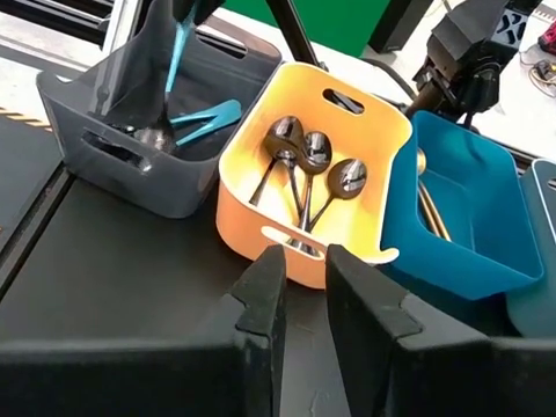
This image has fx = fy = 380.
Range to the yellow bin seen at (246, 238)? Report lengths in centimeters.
28.2 cm.
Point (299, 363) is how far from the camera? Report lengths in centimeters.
28.0 cm.
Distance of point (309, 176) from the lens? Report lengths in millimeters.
394 mm.
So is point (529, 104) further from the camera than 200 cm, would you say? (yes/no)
Yes.
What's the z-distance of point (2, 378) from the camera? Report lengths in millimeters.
35 mm.
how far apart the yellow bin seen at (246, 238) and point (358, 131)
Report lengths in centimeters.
19.8 cm.
